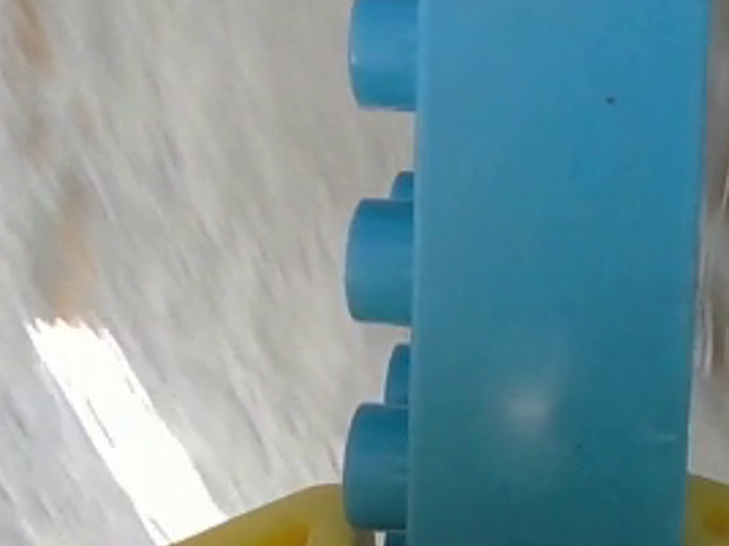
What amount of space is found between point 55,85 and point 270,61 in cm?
4.1

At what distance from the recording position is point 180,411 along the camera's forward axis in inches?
7.64

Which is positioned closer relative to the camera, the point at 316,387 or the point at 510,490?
the point at 510,490

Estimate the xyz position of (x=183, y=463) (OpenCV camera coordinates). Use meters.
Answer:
(-0.031, 0.032, 0.194)

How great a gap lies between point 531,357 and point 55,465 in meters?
0.15

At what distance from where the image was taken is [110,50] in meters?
0.20

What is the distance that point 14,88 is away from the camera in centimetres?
20.0

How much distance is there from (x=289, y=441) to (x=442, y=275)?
0.12 meters

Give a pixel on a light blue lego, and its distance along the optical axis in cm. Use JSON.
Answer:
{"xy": [545, 351], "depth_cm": 7.2}

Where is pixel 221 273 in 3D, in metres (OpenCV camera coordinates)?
(-0.024, 0.000, 0.191)

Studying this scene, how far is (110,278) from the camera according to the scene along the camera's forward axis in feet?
0.65

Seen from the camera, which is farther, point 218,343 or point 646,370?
point 218,343

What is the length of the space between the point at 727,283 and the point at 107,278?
0.11 metres

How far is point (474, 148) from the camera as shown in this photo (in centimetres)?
7.0

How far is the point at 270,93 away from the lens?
0.616ft

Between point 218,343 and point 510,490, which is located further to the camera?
point 218,343

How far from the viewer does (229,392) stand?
0.629 ft

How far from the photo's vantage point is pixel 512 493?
74 mm
